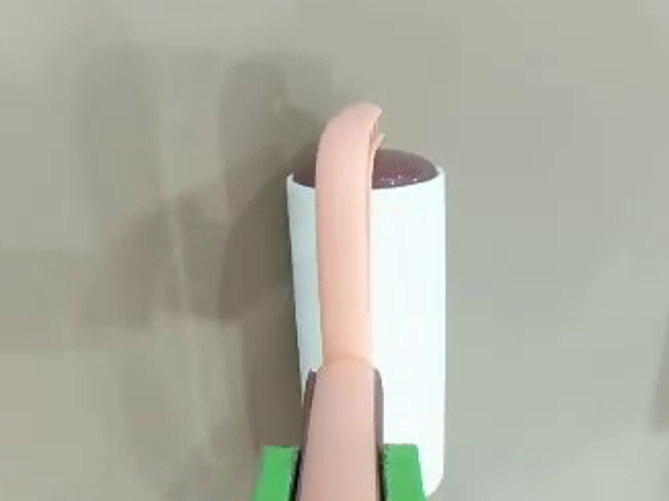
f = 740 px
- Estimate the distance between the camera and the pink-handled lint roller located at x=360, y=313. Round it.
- 7 inches.
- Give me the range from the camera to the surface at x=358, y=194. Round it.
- 7 inches.
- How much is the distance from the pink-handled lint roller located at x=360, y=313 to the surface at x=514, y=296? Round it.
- 6 inches.
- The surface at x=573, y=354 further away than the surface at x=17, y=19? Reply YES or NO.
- YES.
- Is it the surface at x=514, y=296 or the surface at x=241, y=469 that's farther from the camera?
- The surface at x=514, y=296.
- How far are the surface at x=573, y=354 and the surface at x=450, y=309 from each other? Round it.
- 4 inches.
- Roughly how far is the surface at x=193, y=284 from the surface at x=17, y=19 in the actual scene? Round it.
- 3 inches.
